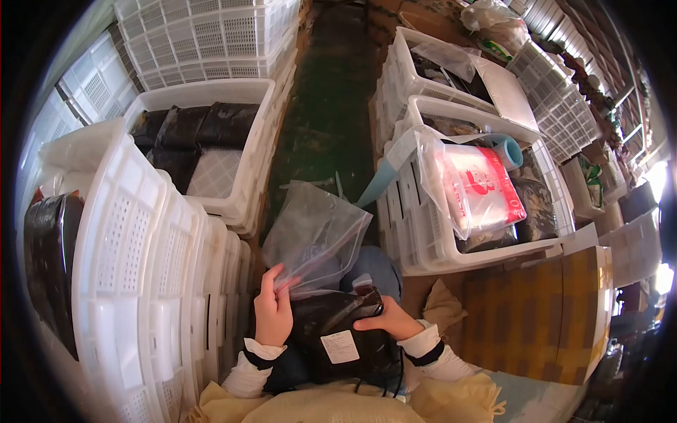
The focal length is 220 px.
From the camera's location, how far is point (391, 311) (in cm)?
32.9

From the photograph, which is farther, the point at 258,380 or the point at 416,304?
the point at 416,304

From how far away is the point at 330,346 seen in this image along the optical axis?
0.308 metres

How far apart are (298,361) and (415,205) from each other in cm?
41.0

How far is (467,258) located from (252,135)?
51.8 centimetres

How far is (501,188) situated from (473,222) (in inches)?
6.47

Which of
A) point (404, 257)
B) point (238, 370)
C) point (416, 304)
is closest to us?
point (238, 370)

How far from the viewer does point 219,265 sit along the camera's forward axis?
1.146 ft

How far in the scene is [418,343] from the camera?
30.1 centimetres

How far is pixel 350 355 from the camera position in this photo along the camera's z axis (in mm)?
310

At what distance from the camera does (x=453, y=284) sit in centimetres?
72.1

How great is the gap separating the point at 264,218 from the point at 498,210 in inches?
30.75

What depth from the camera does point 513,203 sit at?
402 millimetres

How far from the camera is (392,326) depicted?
31.0 centimetres

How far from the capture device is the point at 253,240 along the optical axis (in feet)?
2.207

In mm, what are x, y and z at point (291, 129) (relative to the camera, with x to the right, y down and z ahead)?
(-276, -431, 1001)

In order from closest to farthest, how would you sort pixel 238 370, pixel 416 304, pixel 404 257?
pixel 238 370, pixel 404 257, pixel 416 304

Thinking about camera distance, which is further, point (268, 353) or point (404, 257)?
point (404, 257)

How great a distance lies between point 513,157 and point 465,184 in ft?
0.808

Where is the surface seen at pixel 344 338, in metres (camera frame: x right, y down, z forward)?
(-0.003, 0.195, 0.308)

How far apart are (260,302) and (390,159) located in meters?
0.403

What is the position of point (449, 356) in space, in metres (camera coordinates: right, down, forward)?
(0.185, 0.251, 0.296)
